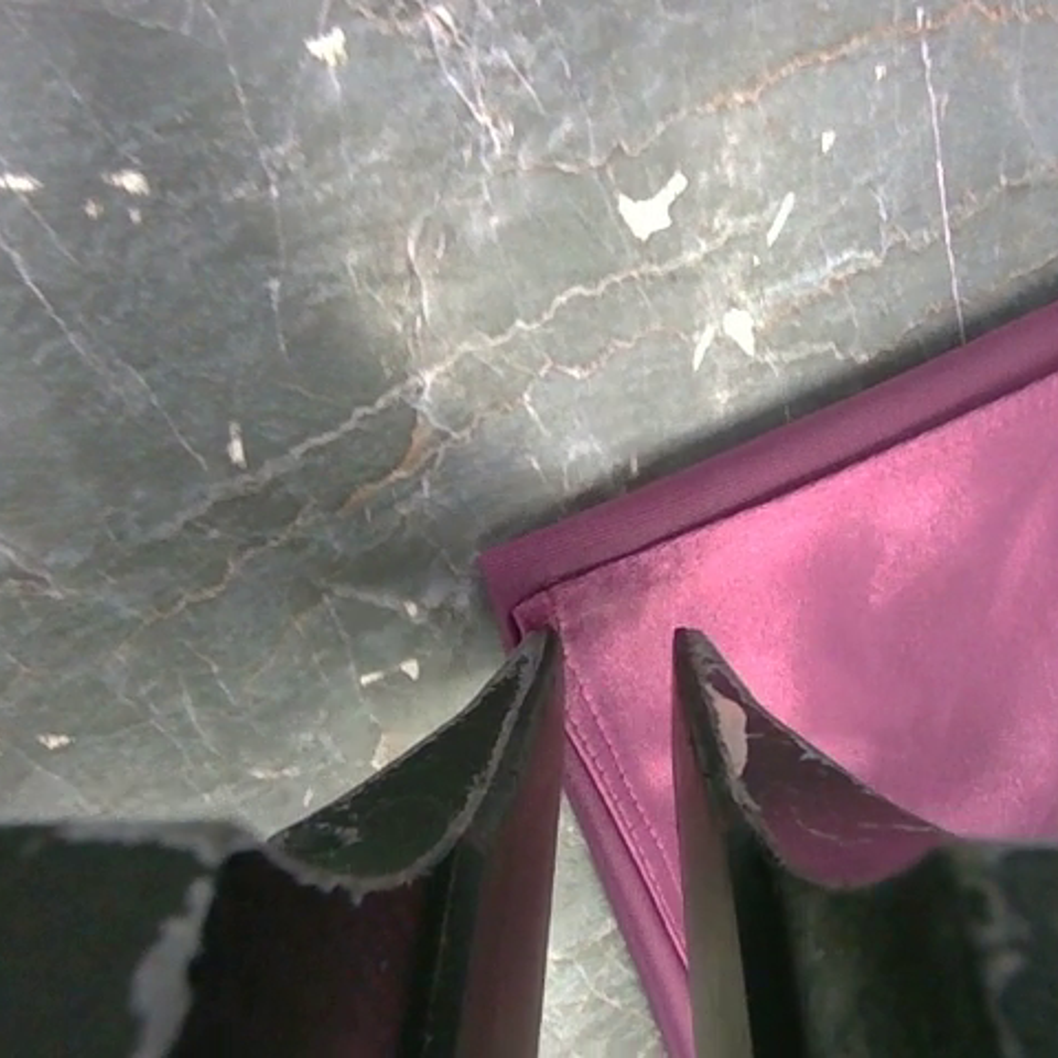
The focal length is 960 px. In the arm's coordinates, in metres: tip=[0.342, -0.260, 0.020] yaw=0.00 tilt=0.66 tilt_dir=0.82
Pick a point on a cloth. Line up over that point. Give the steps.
Cloth: pixel (1010, 567)
Spot straight below the gripper: (595, 633)
Offset right in the picture: about 0.098 m
Offset up in the picture: about -0.010 m (as if seen from straight overhead; perspective puts the point's pixel above the landing spot)
Picture right, in the arm's axes = (cos(yaw), sin(yaw)) = (cos(0.00), sin(0.00)) = (1.000, 0.000)
Picture up, in the arm's axes = (-sin(yaw), cos(yaw)) = (0.000, 1.000)
Move = offset right * picture right + offset up * picture up = 0.098 * (1.000, 0.000) + (-0.010) * (0.000, 1.000) = (0.098, -0.010) m
Target = tip + move = (0.342, -0.260) + (0.098, -0.010) = (0.440, -0.270) m
Distance to move = sqrt(0.098^2 + (-0.010)^2) = 0.099 m
Lined up to begin with (within 0.02 m)? 0.099 >= 0.02, so no
